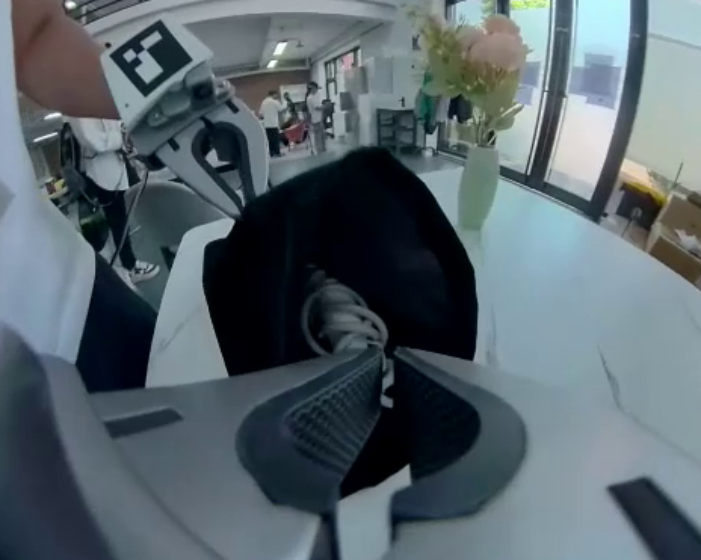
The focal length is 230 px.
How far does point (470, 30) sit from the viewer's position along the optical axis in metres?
0.148

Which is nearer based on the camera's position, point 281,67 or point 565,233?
point 565,233

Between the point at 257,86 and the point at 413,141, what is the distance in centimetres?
388.1

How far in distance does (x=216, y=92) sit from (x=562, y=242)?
48.9 centimetres

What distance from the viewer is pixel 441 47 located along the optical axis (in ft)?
0.563

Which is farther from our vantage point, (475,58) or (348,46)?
(348,46)

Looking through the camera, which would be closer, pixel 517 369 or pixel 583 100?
pixel 517 369

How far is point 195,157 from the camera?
0.168 metres

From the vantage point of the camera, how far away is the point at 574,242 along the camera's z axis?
263 millimetres

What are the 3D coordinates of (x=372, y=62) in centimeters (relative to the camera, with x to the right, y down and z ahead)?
(24.7, -375.4, 288.4)

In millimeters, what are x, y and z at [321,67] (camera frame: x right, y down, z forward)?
(-850, -4628, 3771)

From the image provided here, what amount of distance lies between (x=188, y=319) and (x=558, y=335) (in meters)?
0.392

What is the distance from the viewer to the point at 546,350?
0.168 metres

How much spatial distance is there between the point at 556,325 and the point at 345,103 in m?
4.995

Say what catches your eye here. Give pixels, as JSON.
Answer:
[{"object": "grey looped cord", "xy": [336, 310]}]

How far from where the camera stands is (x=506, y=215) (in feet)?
1.115

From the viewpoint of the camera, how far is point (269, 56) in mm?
3593

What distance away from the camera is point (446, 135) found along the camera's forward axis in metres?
2.963
